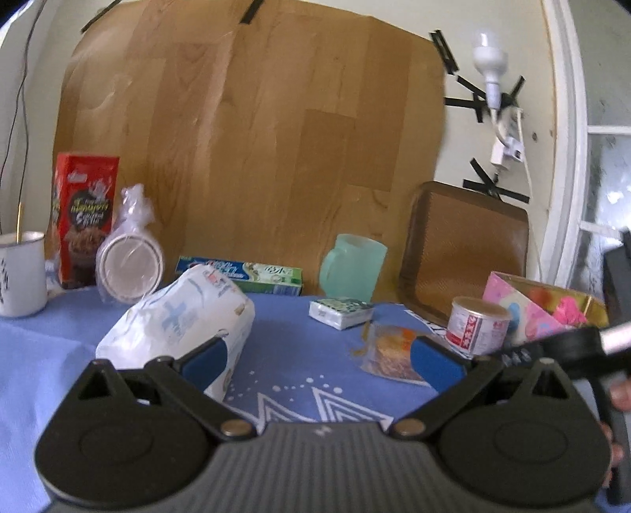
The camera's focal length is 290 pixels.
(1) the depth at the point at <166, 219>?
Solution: Around 45.0cm.
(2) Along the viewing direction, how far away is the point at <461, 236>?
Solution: Around 53.4cm.
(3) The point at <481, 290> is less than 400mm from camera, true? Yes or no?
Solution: No.
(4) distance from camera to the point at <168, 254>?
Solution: Around 46.2cm.
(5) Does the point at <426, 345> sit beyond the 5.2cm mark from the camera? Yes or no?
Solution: Yes.
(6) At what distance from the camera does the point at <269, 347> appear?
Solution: Around 28.1cm.
